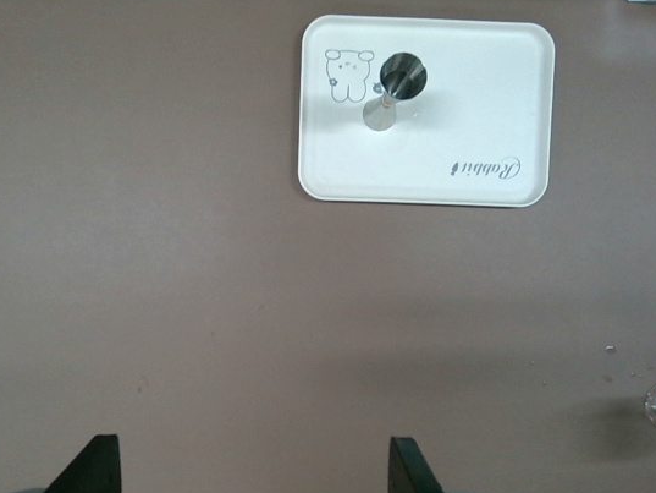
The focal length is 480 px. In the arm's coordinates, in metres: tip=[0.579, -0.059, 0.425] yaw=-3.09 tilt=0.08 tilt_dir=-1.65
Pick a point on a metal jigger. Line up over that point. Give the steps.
Metal jigger: pixel (403, 74)
Going straight down, the gripper lands at: (273, 334)
Offset right in the image ~ 0.137 m
Offset up in the image ~ 0.267 m
Image right, in the arm's axes = (cos(yaw), sin(yaw)) = (cos(-3.09), sin(-3.09)) = (-0.999, -0.052)
Image up, in the arm's axes = (-sin(yaw), cos(yaw)) = (0.052, -0.999)
Move = offset right * image right + offset up * image up = 0.137 * (-0.999, -0.052) + 0.267 * (0.052, -0.999) = (-0.123, -0.274) m
Goal = tip + move = (0.579, -0.059) + (-0.123, -0.274) = (0.456, -0.333) m
Length of the move = sqrt((-0.123)**2 + (-0.274)**2) = 0.300 m
Already lined up (within 0.02 m)? 0.300 >= 0.02, so no
